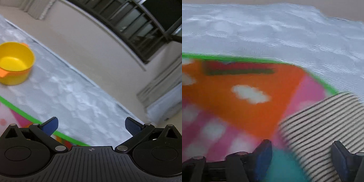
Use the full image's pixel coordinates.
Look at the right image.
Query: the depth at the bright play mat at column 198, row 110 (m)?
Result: 0.194 m
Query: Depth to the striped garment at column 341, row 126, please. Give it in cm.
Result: 15.8 cm
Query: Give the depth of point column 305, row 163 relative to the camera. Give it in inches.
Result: 5.6 in
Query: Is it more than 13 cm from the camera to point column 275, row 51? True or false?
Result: true
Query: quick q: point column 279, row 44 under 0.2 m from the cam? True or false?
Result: false
